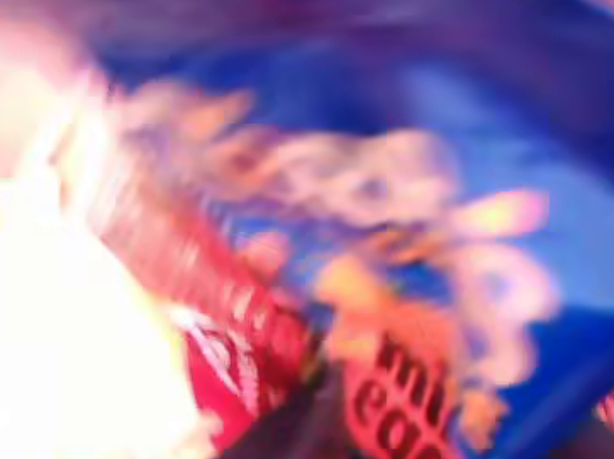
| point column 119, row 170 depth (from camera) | 18.0 cm |
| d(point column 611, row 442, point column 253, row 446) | 4.5 cm |
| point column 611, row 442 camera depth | 9.4 cm |
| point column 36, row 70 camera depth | 37.5 cm |
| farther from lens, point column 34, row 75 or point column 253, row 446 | point column 34, row 75 |
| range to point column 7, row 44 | 39.0 cm |
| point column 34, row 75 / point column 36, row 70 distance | 0.3 cm |
